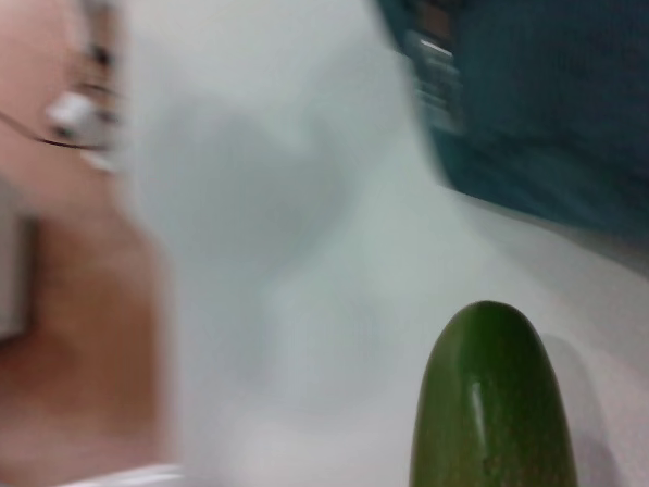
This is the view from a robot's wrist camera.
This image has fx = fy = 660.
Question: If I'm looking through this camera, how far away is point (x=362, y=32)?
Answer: 361 mm

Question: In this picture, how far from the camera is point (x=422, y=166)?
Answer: 310 mm

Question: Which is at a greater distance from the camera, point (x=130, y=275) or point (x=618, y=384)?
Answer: Point (x=130, y=275)

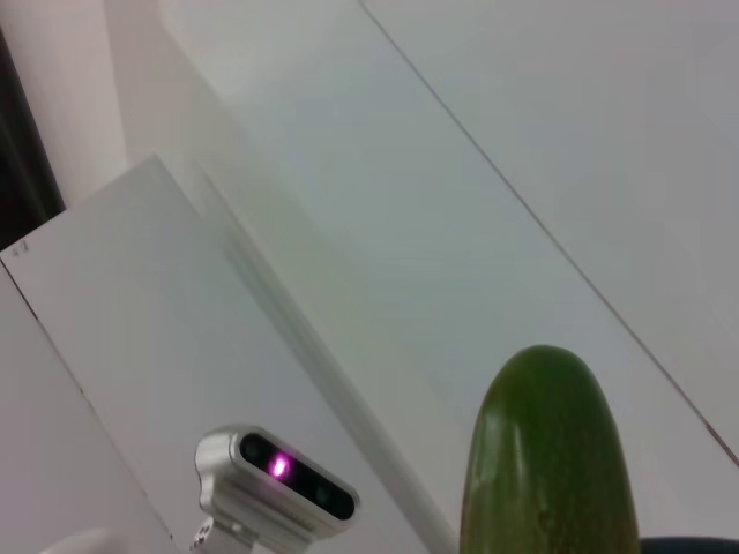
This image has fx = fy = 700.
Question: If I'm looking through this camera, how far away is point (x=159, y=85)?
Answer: 1151 mm

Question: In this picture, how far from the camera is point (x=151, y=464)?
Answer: 1210 mm

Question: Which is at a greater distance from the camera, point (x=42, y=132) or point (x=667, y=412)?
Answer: Point (x=42, y=132)

